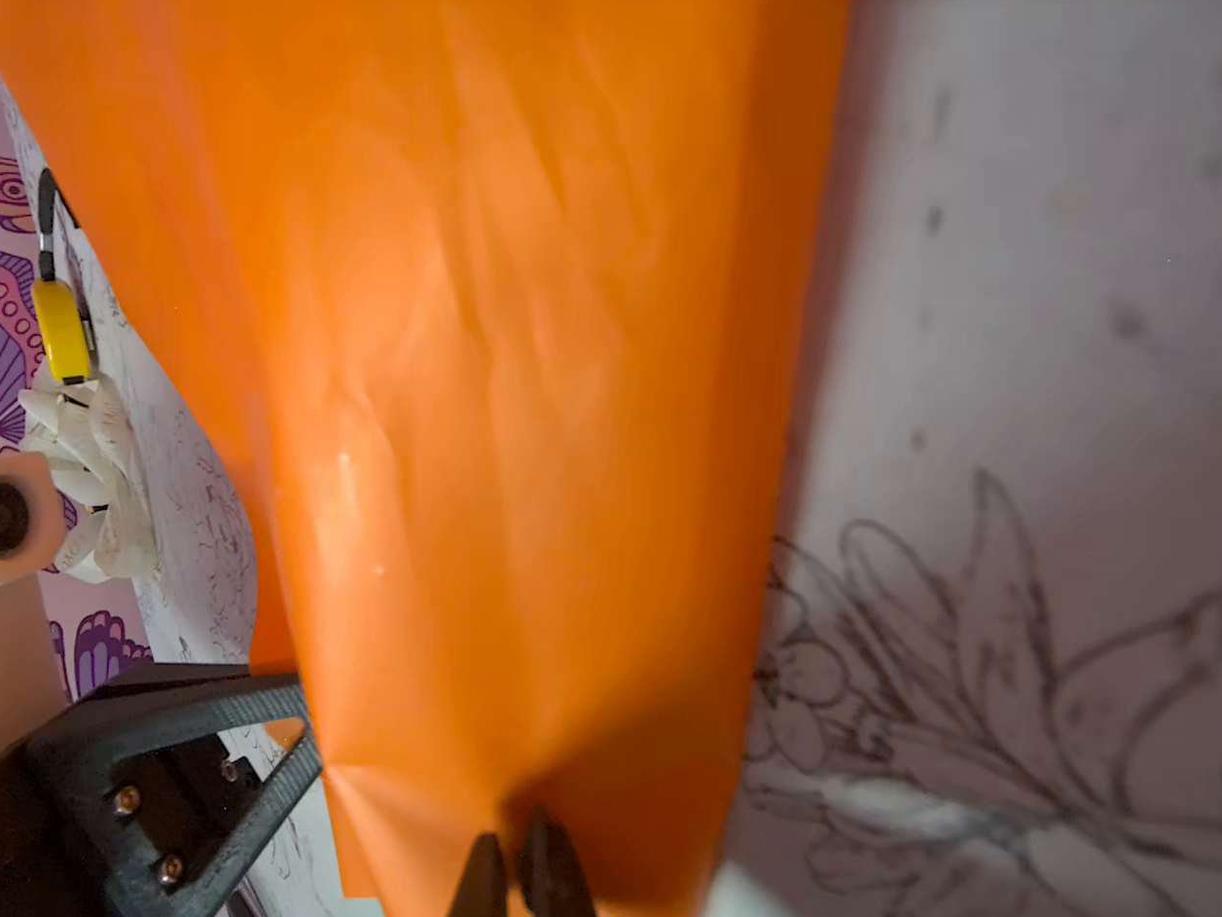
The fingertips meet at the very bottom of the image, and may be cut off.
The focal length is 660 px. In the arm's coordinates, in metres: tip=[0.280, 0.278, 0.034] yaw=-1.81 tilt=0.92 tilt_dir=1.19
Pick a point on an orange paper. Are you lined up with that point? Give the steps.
Orange paper: at (438, 166)
Going straight down, the gripper lands at: (616, 793)
Gap right in the picture ≈ -0.003 m
Gap up in the picture ≈ 0.086 m
Picture right, in the arm's axes = (cos(yaw), sin(yaw)) = (cos(-1.81), sin(-1.81)) = (-0.237, -0.972)
Picture up, in the arm's axes = (-sin(yaw), cos(yaw)) = (0.972, -0.237)
Move = gap right · picture right + gap up · picture up = -0.003 · (-0.237, -0.972) + 0.086 · (0.972, -0.237) = (0.084, -0.017) m
Goal = tip + move = (0.280, 0.278) + (0.084, -0.017) = (0.364, 0.261) m
Distance to move = √(0.084² + (-0.017)²) = 0.086 m
Lined up (within 0.02 m)? 0.086 ≥ 0.02, so no
